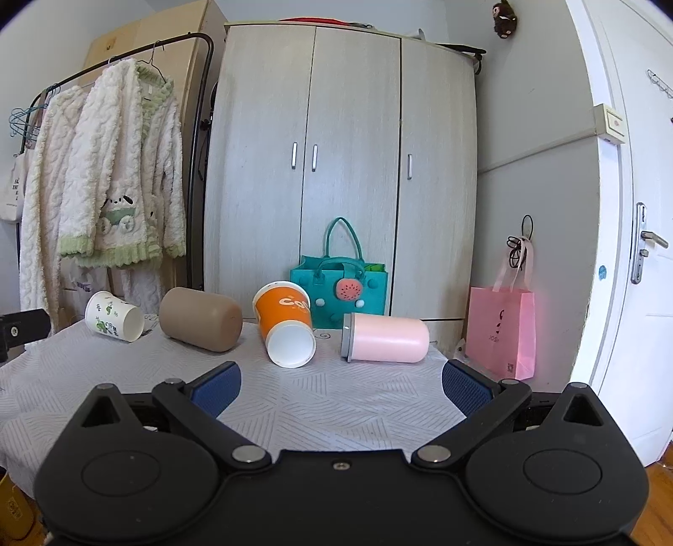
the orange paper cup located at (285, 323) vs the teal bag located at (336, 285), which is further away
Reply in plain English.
Between the orange paper cup located at (285, 323) and the teal bag located at (336, 285), the object deeper in the scene is the teal bag.
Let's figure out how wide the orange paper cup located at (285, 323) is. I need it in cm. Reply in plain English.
For the orange paper cup located at (285, 323), the width is 6.8 centimeters.
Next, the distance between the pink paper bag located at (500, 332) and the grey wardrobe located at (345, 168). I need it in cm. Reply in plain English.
The direct distance between the pink paper bag located at (500, 332) and the grey wardrobe works out to 76.5 centimeters.
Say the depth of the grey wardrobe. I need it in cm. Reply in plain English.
The range from the camera to the grey wardrobe is 105.6 centimeters.
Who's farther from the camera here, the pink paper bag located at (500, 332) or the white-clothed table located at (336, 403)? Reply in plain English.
Comparing the white-clothed table and the pink paper bag located at (500, 332), the more distant object is the pink paper bag.
